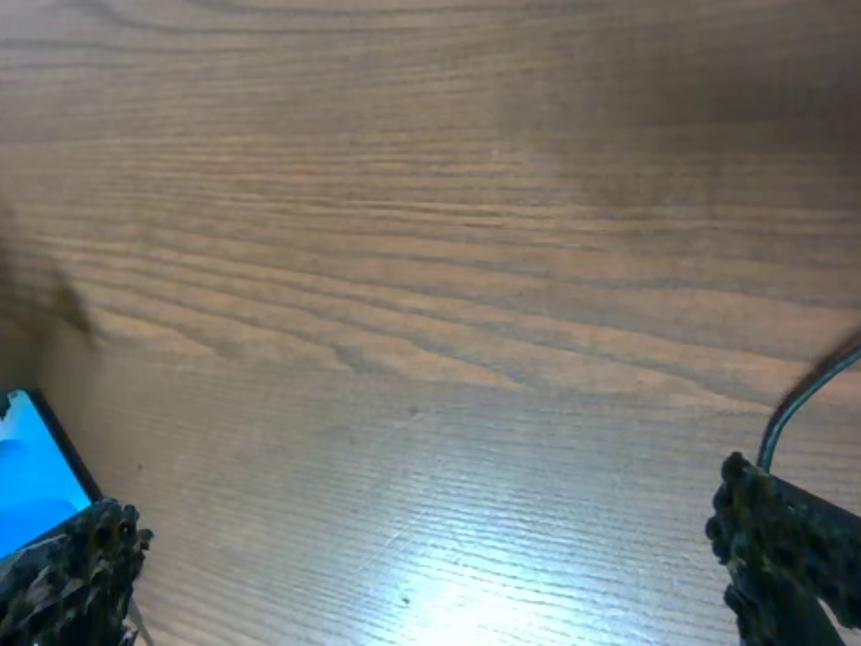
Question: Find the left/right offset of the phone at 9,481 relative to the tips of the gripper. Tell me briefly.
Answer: It comes to 25.0 cm left.

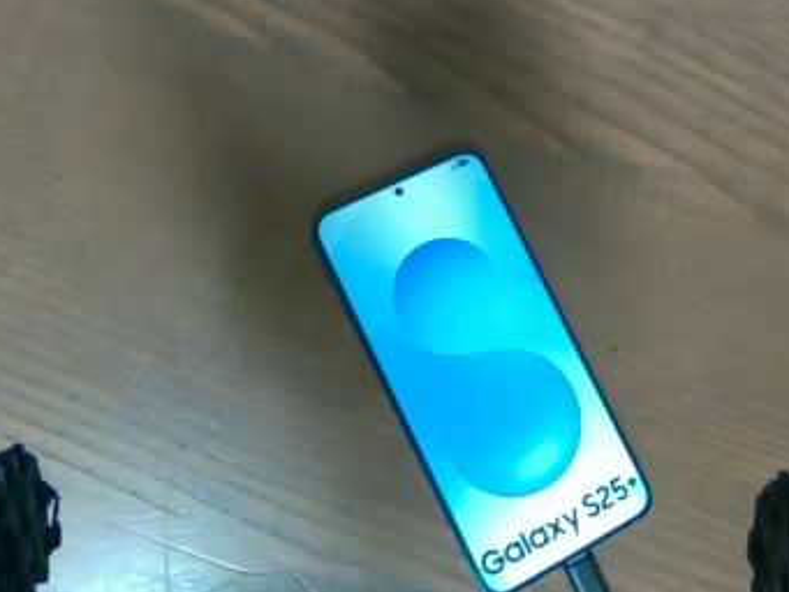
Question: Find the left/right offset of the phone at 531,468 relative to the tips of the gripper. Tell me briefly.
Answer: It comes to 4.9 cm right.

